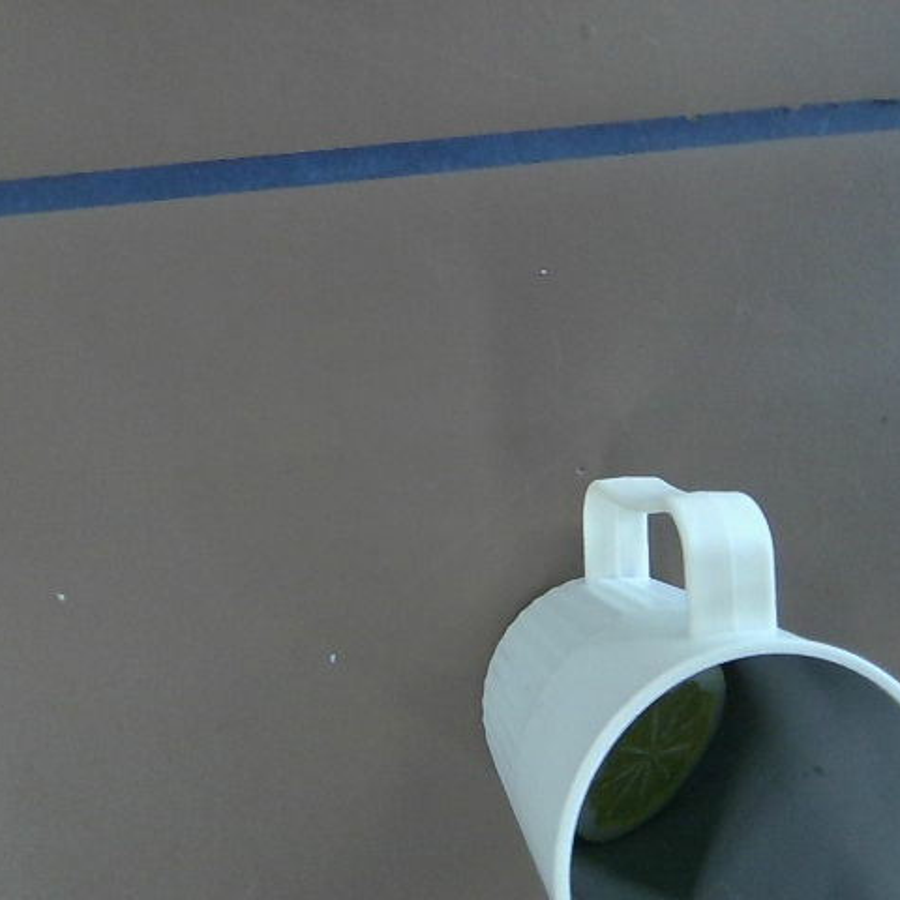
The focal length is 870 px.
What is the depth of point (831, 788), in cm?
21.6
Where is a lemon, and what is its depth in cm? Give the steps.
Position in the image: (657, 754)
Edge pixels: (589, 840), (721, 670)
Apparent size = sqrt((721 - 589)^2 + (840 - 670)^2) = 215 px
True size ≈ 6.0 cm
Distance = focal length * true size / apparent size = 870 * 6.0 / 215 = 24.3 cm
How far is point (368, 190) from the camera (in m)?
0.25
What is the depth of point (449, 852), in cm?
25.6
